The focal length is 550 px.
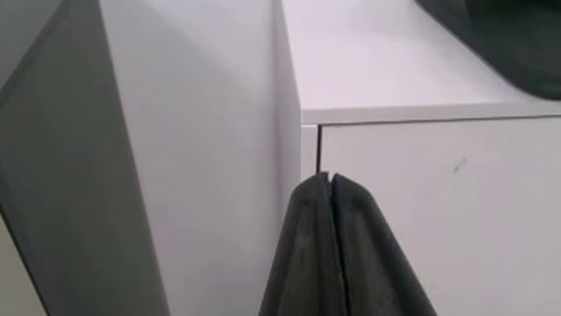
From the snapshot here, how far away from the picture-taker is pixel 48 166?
1.369 feet

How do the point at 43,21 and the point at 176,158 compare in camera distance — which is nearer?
the point at 43,21

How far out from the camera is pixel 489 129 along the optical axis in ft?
1.131

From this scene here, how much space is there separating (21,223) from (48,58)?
0.139 m

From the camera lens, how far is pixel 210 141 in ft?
2.132

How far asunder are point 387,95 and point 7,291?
0.987 feet

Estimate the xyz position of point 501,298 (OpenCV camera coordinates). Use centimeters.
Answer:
(17.5, 11.1, 42.5)

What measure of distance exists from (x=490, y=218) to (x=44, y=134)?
1.093ft

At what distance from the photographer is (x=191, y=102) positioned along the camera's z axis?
0.623 m

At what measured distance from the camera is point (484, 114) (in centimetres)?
33.9

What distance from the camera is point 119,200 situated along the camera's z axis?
59.0 centimetres

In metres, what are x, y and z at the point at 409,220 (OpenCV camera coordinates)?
(0.089, 0.044, 0.377)

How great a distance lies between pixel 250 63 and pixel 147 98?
122mm

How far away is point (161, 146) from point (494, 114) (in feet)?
1.350

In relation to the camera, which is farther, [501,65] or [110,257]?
[110,257]

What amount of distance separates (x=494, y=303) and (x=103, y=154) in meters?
0.387

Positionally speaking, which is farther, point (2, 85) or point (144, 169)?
point (144, 169)

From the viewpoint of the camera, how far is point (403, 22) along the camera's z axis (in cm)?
43.6

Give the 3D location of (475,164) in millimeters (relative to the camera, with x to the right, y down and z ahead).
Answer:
(127, 5, 358)

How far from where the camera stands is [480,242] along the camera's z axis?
1.291ft

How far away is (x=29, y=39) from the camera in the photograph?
0.412 metres
